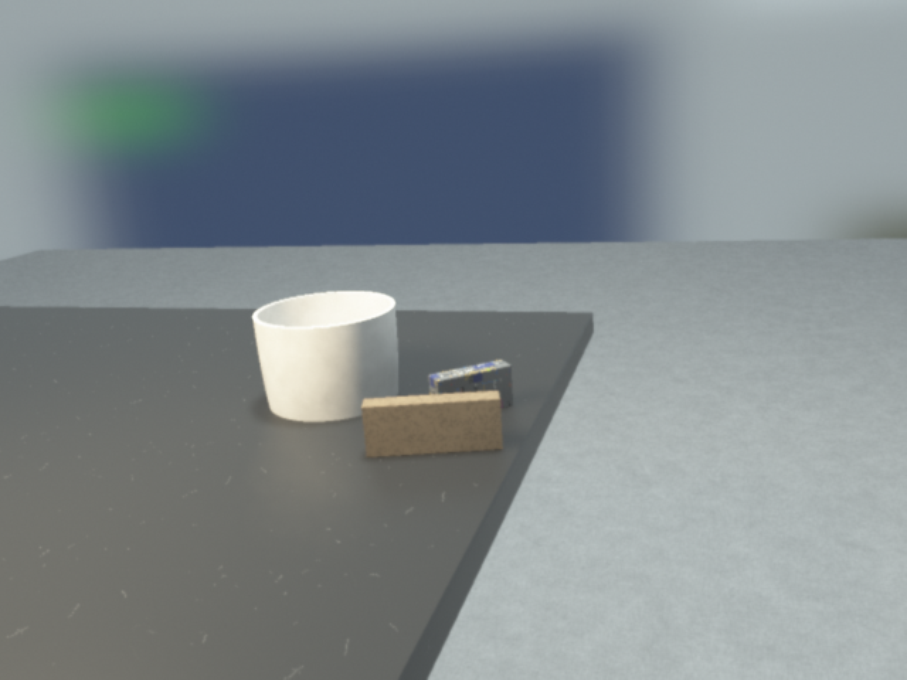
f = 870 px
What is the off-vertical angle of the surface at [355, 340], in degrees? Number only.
1
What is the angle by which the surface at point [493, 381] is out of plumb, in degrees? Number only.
0
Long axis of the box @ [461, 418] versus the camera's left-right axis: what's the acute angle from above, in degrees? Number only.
0
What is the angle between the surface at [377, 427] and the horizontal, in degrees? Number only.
90
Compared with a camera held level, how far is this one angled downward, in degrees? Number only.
17
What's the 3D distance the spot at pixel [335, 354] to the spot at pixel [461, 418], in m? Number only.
0.147
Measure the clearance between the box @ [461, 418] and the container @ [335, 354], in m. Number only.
0.076
